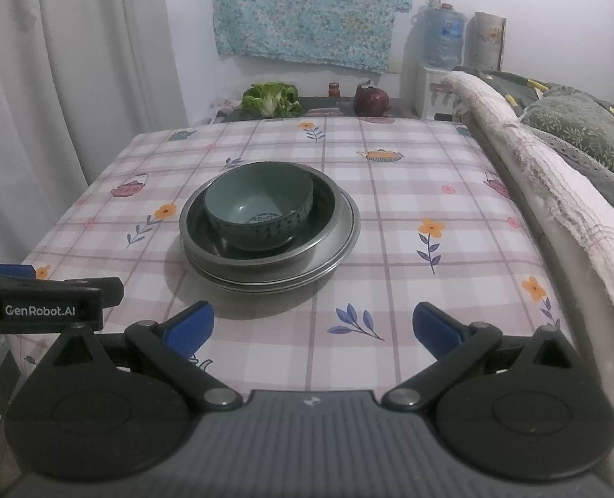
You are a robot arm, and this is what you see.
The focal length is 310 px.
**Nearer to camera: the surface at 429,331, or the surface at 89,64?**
The surface at 429,331, I think.

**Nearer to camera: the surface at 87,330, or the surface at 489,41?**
The surface at 87,330, I think.

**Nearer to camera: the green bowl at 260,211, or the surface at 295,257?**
The surface at 295,257, I think.

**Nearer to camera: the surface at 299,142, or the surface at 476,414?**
The surface at 476,414, I think.

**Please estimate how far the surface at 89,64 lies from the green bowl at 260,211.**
1.525 m or so.

